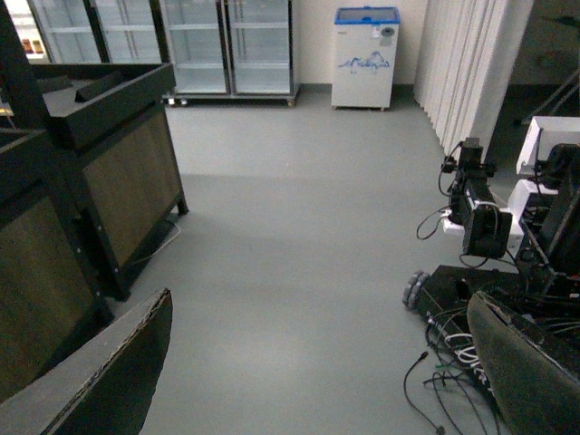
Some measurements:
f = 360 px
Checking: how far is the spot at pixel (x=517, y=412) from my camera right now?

8.2cm from the camera.

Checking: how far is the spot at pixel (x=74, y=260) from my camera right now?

104.7cm from the camera.

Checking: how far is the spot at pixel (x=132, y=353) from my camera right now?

7.8cm from the camera.

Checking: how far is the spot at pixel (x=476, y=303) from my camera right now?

9.8cm from the camera.

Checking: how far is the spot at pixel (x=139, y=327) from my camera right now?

8.1cm from the camera.

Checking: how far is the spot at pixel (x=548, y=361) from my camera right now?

7.3cm from the camera.

